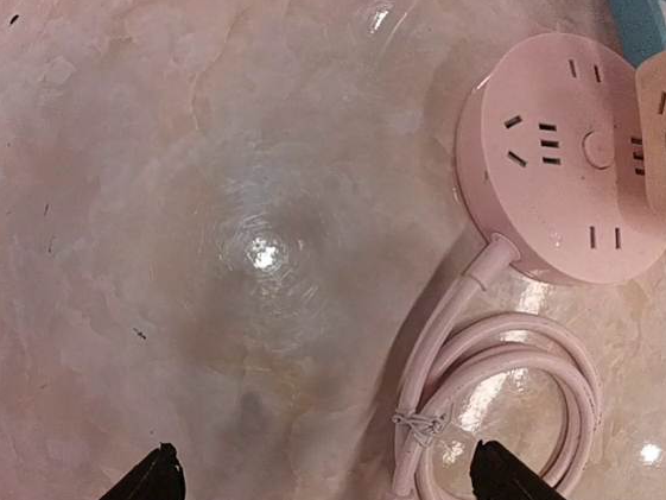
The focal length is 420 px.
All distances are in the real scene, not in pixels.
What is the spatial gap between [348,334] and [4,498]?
20.9cm

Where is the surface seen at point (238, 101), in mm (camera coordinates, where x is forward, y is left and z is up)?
(161, 38, 61)

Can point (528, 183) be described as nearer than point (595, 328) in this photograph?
Yes

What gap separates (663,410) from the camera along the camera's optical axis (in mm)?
158

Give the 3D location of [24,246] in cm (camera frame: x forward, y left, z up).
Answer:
(15.6, 14.1, 0.3)

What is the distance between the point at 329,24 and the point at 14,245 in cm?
17.4

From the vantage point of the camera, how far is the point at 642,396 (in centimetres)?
15.9

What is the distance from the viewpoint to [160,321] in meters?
0.156

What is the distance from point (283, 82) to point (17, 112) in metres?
0.136

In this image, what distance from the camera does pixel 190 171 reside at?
0.159 m

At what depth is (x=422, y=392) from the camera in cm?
14.7

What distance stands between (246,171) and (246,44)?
5.8 cm

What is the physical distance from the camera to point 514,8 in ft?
0.548

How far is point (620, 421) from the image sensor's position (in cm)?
15.8

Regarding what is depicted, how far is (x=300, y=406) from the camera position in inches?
6.12

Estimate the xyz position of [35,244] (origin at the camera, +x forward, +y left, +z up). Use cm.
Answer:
(15.6, 13.4, 0.4)

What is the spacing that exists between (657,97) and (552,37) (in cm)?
4.8

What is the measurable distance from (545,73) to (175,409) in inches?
7.67

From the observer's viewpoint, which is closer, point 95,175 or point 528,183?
point 528,183

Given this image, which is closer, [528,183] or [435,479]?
[528,183]

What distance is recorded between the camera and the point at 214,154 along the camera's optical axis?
0.160m
